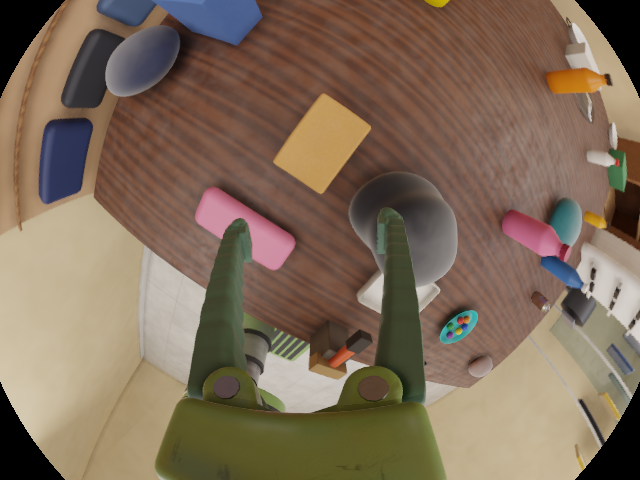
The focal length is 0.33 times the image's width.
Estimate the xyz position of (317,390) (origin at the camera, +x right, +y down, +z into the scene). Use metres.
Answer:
(-0.031, 1.843, 2.128)

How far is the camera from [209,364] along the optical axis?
0.06 meters

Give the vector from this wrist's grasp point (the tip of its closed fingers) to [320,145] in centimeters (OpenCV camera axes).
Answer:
(0.8, -12.3, 4.8)

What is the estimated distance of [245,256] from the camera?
0.655ft

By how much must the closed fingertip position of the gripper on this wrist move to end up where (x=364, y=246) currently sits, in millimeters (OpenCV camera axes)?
(104, 26, 218)

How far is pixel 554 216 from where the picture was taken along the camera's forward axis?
37.7cm

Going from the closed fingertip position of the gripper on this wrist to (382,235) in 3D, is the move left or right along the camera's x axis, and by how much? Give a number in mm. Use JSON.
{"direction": "right", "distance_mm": 66}

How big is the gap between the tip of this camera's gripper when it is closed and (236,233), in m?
0.08

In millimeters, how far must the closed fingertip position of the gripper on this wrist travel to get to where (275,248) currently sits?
194

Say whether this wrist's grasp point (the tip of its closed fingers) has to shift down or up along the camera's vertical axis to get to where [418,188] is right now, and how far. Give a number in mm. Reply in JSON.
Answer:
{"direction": "up", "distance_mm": 74}

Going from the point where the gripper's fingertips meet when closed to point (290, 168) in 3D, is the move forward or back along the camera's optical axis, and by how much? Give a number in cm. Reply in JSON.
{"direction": "forward", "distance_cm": 6.0}

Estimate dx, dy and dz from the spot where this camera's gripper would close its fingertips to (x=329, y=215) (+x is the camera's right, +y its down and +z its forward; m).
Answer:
(0.027, -0.037, 0.191)

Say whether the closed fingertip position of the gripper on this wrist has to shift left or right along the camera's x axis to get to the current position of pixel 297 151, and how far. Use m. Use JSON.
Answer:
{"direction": "left", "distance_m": 0.025}

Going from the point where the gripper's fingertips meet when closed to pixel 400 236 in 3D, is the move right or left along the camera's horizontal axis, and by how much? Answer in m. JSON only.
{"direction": "right", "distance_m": 0.072}

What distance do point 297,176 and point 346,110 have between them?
12.2cm

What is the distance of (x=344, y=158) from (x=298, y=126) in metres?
0.08

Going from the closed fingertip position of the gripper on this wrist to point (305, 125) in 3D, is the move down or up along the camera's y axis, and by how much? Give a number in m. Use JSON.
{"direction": "up", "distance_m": 0.151}

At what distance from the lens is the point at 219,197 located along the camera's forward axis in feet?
1.22

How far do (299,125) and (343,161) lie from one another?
0.08 m

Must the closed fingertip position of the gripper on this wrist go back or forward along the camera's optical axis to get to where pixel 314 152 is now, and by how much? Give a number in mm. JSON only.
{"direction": "forward", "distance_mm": 52}
